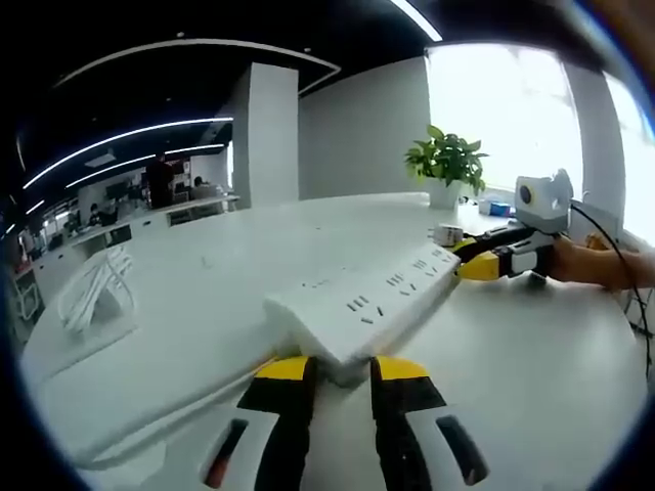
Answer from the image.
What is the depth value of the white desk near column 205, row 266, in centimeters? Round it. Just the number.
Answer:
28
How far is the potted plant near column 447, row 159 beyond the white power strip near column 363, row 297 as seen from the camera, in centimeters? Round it. Just the number.
Answer:
56
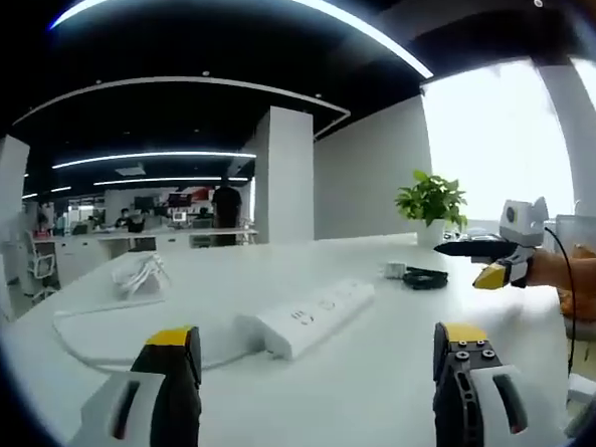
What is the depth value of the white desk near column 363, row 399, in centimeters? Round it. Just the number.
Answer:
11
How far is the white power strip near column 308, row 318 beyond the spot at column 272, row 357 as seen from the camera, in centimeters? Round it. Just the number.
Answer:
4
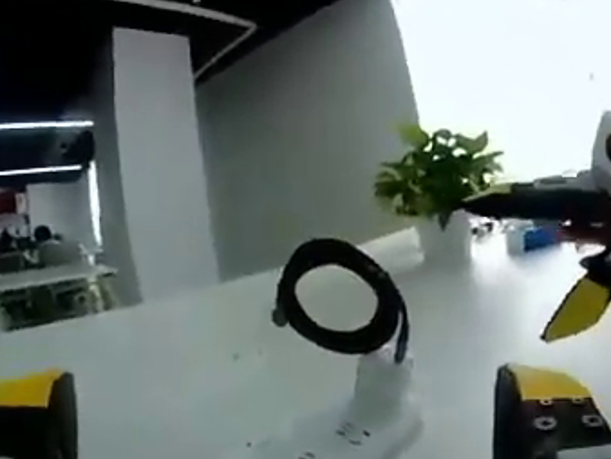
What is the depth value of the potted plant near column 440, row 170, in centimeters? Round it. Just the number.
Answer:
90
